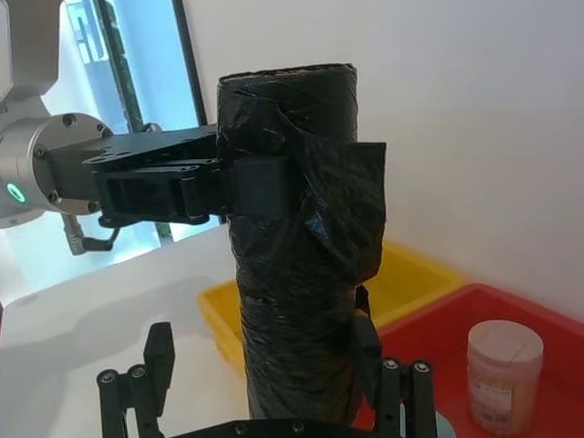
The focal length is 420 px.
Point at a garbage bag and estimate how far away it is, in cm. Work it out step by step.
Position in the image: (302, 253)
Opposite edges: (234, 255), (382, 239)
Size in pixels = √((382 − 234)² + (255 − 239)²) = 149 px
True size ≈ 5.2 cm
Distance from the camera = focal length × true size ÷ size in pixels = 420 × 5.2 ÷ 149 = 14.7 cm
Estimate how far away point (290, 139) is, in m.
0.13
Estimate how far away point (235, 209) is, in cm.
14.4
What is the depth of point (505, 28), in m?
0.33
